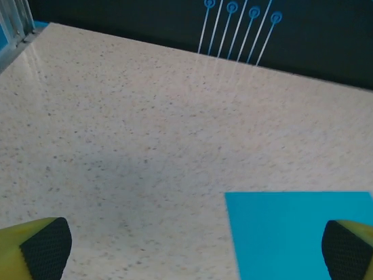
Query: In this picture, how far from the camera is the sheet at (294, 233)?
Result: 28.2cm
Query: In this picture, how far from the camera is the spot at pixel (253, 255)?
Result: 26.0cm
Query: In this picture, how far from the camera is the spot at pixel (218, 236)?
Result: 26.7cm
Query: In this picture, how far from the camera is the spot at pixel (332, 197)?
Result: 32.0cm
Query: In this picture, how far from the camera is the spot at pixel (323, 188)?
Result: 32.5cm
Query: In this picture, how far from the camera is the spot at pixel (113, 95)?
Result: 37.1cm
